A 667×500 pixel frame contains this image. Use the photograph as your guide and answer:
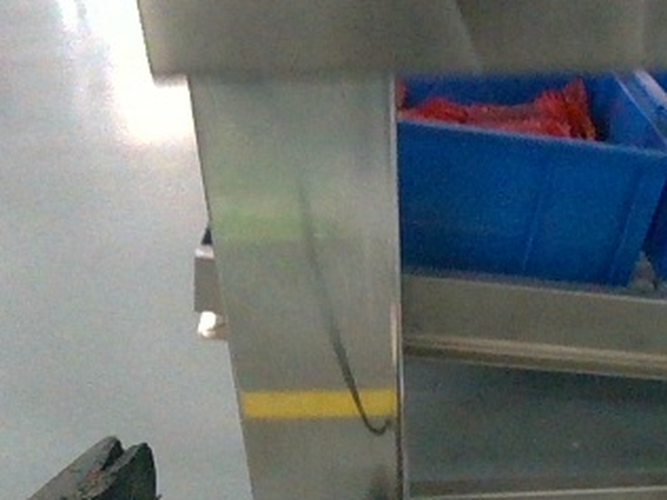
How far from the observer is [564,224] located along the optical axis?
90.6 cm

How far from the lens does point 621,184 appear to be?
87.6cm

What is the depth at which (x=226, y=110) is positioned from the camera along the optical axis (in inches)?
6.96

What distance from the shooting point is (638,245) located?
35.93 inches

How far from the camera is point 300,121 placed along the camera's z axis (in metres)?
0.176

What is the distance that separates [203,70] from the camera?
0.166m

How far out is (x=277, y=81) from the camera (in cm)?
16.8

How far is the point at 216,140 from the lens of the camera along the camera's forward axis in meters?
0.178
